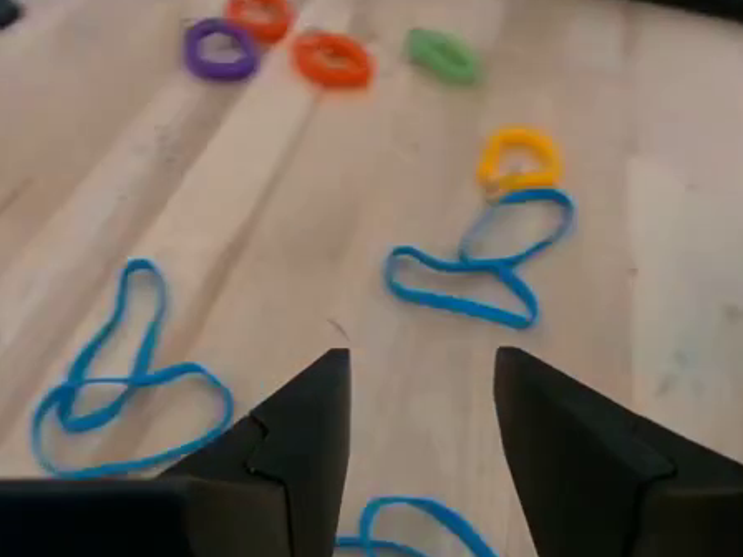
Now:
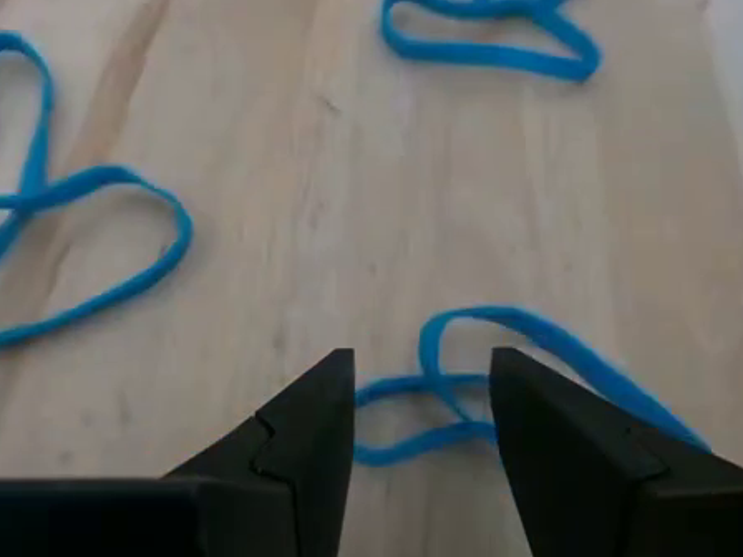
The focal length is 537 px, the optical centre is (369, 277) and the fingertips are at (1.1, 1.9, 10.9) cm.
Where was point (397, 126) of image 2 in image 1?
[382, 350]
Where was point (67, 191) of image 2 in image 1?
[159, 377]
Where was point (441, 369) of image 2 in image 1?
[372, 536]
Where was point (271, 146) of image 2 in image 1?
[294, 356]
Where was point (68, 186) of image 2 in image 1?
[160, 374]
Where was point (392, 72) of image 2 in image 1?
[386, 306]
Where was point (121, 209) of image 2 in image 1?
[191, 392]
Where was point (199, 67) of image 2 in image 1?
[258, 292]
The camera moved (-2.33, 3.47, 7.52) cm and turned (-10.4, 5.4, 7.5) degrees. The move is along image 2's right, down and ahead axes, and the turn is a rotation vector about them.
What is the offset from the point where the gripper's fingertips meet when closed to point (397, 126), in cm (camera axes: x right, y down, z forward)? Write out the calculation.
In image 1: (382, 350)
Lens distortion: small
Without the rotation = (382, 350) rotated by (10.4, -5.4, -7.5) degrees = (334, 253)
Shift in y = 253 - 126 = 127 px
Pixels from centre = 253 - 277 = -24 px
Depth = (focal length * move down - pixels from centre * move ahead) / shift = (537 * 3.47 - (-24) * 7.52) / 127 = (1863.39 - (-180.48)) / 127 = 2043.87 / 127 = 16.1 cm
Right of the camera = (x - centre x) * depth / focal length = (397 - 369) * 16.1 / 537 = 0.8 cm
Down from the camera = (y - centre y) * depth / focal length = (126 - 277) * 16.1 / 537 = -4.5 cm
Offset = (right, down, depth) - fingertips = (0.8, -4.5, 16.1) - (1.1, 1.9, 10.9) = (-0.3, -6.4, 5.2) cm
Between the fingers? no
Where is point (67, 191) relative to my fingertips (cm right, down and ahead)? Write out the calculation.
In image 1: (159, 377)
Lens distortion: small
Without the rotation = (159, 377) rotated by (10.4, -5.4, -7.5) degrees = (113, 311)
Shift in y = 311 - 191 = 120 px
Pixels from centre = 311 - 277 = 34 px
Depth = (focal length * move down - pixels from centre * move ahead) / shift = (537 * 3.47 - 34 * 7.52) / 120 = (1863.39 - 255.68) / 120 = 1607.71 / 120 = 13.4 cm
Right of the camera = (x - centre x) * depth / focal length = (67 - 369) * 13.4 / 537 = -7.5 cm
Down from the camera = (y - centre y) * depth / focal length = (191 - 277) * 13.4 / 537 = -2.1 cm
Offset = (right, down, depth) - fingertips = (-7.5, -2.1, 13.4) - (1.1, 1.9, 10.9) = (-8.6, -4.0, 2.5) cm
Between the fingers? no
